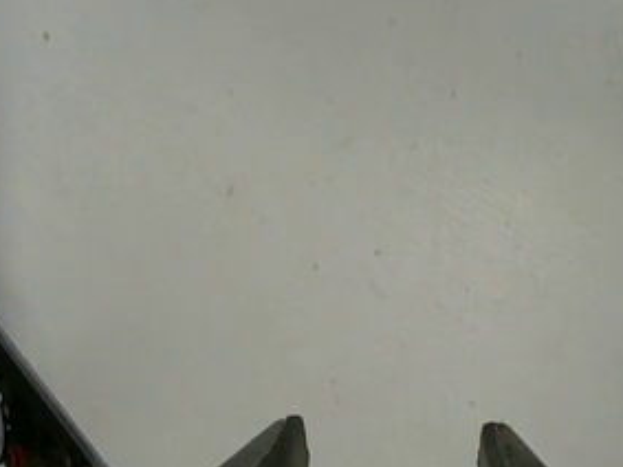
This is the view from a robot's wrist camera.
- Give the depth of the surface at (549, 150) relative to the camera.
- 279 mm
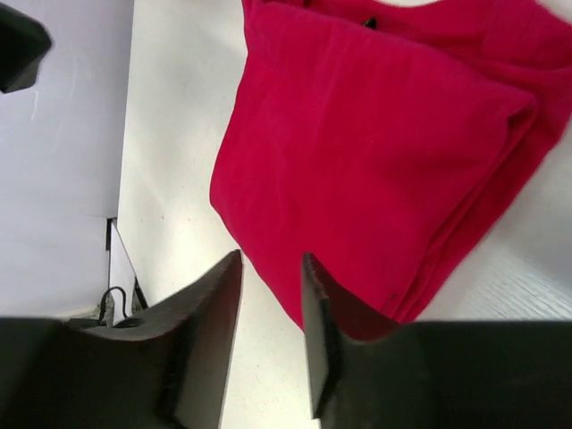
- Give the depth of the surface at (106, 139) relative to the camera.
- 729 mm
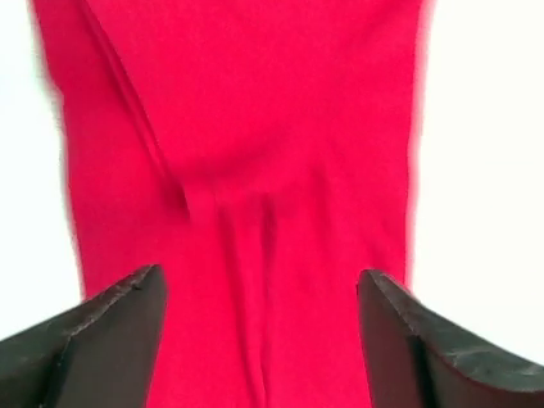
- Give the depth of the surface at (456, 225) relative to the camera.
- 390 mm
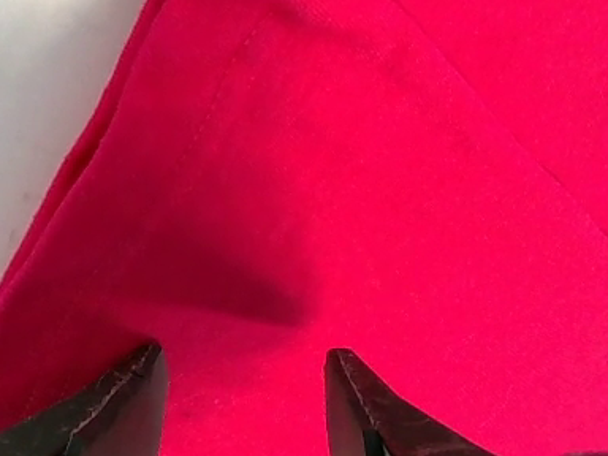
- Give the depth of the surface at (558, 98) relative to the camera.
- 166 mm
